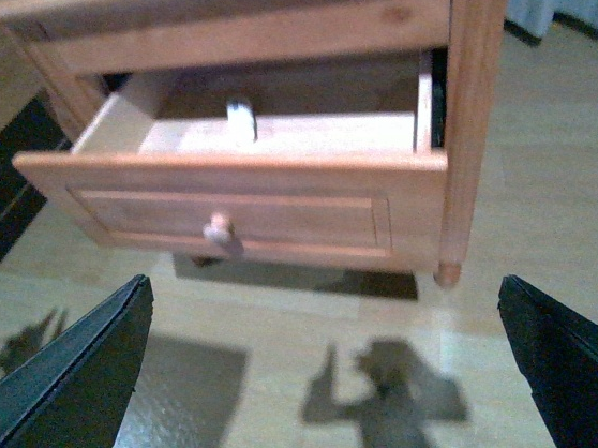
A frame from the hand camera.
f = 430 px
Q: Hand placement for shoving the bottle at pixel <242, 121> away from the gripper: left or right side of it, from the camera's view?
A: right
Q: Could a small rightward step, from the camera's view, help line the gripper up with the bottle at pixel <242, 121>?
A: no
